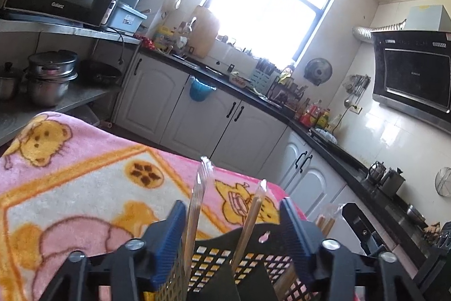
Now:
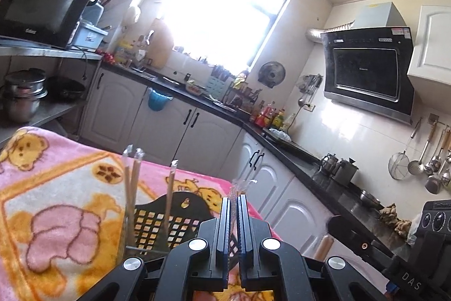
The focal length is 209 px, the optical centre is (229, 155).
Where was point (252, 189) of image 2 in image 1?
[297, 193]
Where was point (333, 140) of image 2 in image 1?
[380, 146]
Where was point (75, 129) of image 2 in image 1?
[108, 116]
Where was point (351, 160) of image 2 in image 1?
[399, 171]
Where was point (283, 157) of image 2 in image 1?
[335, 163]
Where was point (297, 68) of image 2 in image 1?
[343, 66]
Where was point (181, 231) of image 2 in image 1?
[249, 268]
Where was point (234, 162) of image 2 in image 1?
[278, 161]
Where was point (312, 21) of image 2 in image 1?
[359, 18]
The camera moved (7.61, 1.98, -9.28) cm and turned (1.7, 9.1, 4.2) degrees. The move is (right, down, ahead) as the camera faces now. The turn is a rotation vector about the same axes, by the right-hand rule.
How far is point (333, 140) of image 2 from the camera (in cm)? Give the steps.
Match in image 1: (380, 146)
Lens distortion: too large to triangulate
Depth ~ 149.9 cm
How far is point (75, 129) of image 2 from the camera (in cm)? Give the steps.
Match in image 1: (108, 116)
Lens distortion: too large to triangulate
Depth ~ 127.7 cm
